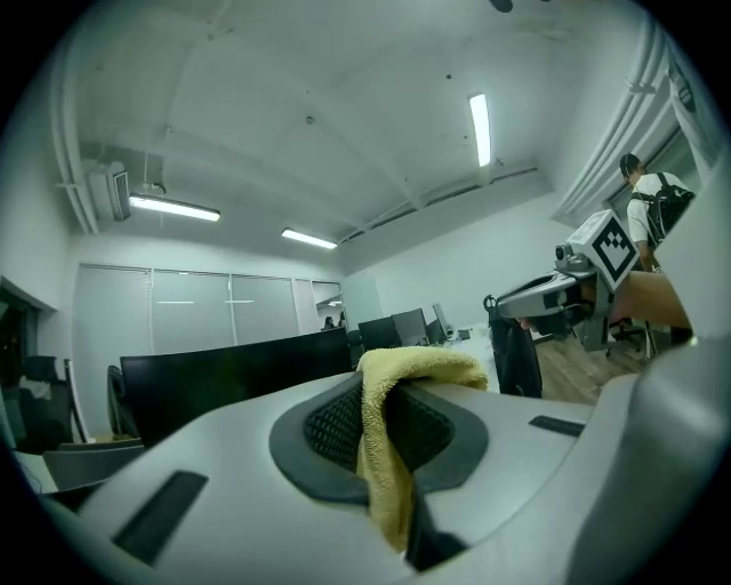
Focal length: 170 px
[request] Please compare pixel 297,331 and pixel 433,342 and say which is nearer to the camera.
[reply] pixel 433,342
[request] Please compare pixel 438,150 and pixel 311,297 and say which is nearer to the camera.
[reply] pixel 438,150
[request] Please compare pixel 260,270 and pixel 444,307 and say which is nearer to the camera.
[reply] pixel 260,270
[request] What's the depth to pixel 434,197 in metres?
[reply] 3.40 m
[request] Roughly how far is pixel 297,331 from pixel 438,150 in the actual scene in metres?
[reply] 4.01 m
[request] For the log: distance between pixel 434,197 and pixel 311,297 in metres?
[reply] 3.50 m
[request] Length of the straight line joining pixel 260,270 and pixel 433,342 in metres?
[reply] 3.01 m
